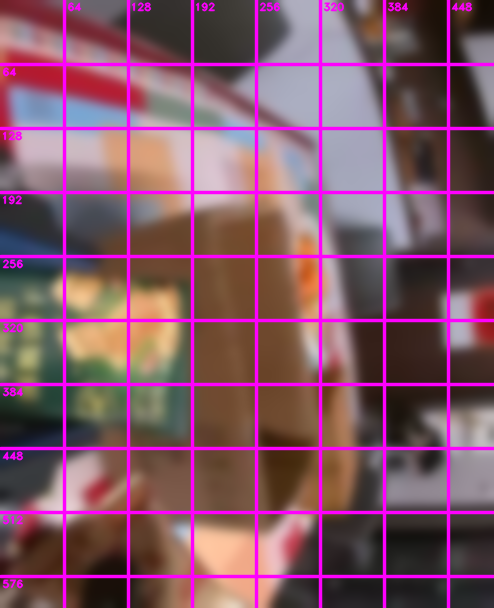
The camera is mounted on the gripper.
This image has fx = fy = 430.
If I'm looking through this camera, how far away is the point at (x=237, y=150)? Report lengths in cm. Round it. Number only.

70

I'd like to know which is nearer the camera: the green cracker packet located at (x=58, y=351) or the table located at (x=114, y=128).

green cracker packet

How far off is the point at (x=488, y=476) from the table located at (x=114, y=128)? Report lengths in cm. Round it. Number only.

243

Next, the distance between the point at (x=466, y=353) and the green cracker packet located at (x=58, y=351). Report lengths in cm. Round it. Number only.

271

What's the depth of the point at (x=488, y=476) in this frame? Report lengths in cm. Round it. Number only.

198

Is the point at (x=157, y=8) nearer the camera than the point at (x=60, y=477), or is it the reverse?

point at (x=60, y=477)

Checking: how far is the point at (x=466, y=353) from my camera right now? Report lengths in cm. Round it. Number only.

240

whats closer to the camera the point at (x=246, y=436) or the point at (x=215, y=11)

point at (x=246, y=436)

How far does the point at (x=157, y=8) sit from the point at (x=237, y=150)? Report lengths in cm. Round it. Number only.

35

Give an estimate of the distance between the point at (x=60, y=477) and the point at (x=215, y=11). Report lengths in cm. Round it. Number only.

90

